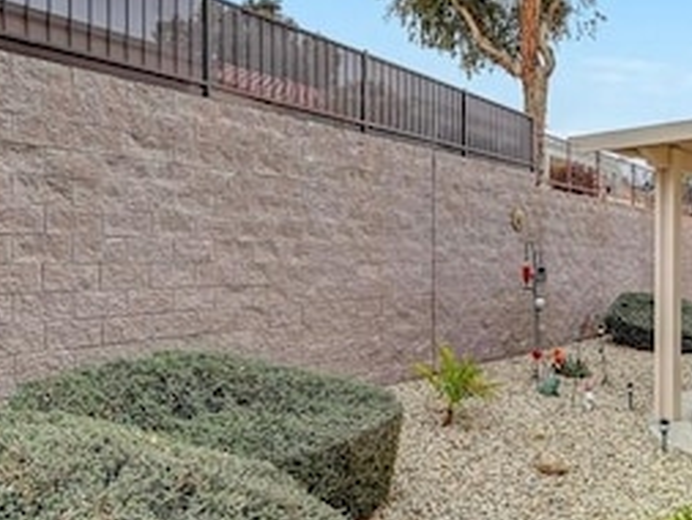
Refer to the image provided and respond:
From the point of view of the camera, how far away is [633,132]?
23.8ft

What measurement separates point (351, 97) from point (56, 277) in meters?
4.31

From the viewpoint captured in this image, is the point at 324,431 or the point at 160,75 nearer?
the point at 324,431

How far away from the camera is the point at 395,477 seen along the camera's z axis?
19.0 ft

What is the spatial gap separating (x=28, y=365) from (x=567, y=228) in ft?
30.8

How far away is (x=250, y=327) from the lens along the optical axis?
7.20m

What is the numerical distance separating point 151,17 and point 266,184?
168cm

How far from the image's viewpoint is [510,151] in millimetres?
11944

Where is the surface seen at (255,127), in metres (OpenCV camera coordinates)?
(-0.77, -1.20, 7.38)

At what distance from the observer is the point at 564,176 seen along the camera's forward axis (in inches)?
543

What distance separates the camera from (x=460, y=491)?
18.1ft

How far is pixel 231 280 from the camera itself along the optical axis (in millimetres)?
7028

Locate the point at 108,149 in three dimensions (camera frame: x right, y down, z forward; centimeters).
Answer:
(-168, -80, 603)

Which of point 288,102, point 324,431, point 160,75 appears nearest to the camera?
point 324,431

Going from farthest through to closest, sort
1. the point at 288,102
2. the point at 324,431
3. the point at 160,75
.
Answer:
the point at 288,102
the point at 160,75
the point at 324,431

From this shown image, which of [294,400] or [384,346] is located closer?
[294,400]

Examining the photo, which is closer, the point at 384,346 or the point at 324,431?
the point at 324,431

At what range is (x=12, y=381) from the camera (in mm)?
5332

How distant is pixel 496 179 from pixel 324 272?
13.5 feet

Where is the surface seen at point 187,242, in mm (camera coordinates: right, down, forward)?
(-1242, -143, 6640)

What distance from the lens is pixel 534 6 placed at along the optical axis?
39.8ft

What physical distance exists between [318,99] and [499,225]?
3.89m

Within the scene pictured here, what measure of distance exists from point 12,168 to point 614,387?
690 centimetres
